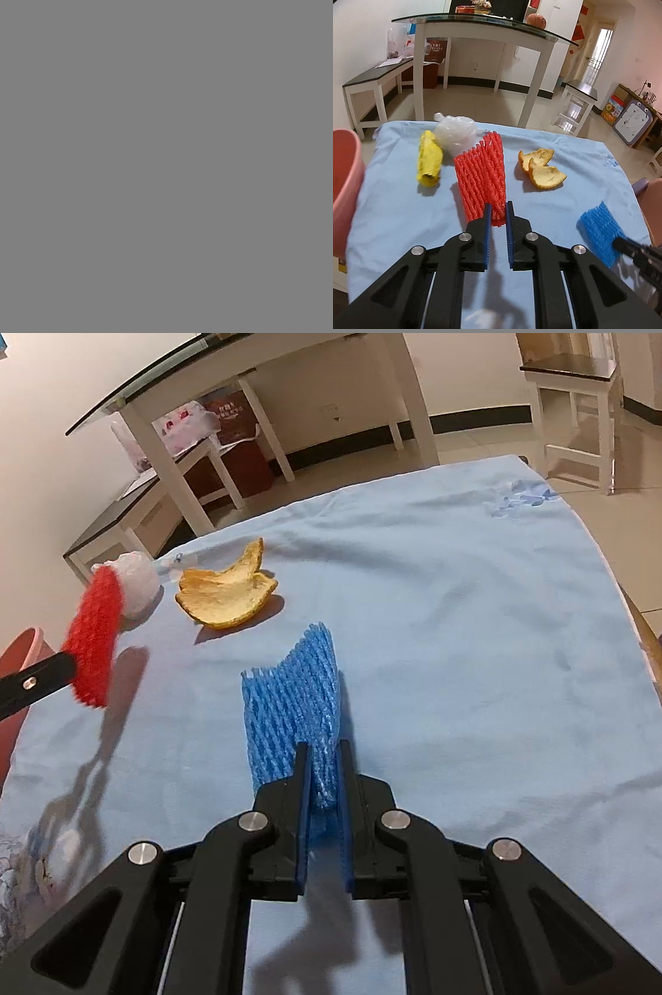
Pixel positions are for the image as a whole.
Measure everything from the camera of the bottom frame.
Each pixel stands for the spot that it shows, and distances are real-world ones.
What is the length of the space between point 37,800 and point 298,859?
0.277 meters

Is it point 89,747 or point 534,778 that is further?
point 89,747

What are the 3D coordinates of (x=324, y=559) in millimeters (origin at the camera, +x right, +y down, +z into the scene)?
(-4, -72, 241)

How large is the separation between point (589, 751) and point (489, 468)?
0.756 ft

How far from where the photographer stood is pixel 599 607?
135mm

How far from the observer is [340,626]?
199mm

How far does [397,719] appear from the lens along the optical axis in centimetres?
15.1

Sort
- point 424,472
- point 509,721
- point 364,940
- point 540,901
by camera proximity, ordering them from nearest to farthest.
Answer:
point 540,901 → point 364,940 → point 509,721 → point 424,472

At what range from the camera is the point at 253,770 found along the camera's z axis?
0.453 feet

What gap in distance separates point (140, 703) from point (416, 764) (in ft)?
0.625

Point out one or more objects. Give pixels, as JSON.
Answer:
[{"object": "blue foam net", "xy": [296, 716]}]

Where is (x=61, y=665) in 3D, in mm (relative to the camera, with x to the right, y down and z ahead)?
(-159, 1, 169)

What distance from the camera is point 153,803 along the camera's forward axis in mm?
169

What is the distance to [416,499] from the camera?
0.792ft

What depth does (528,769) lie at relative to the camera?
11.4cm

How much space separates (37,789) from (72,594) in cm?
107.8

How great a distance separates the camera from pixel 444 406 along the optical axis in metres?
1.458

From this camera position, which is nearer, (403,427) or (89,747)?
(89,747)
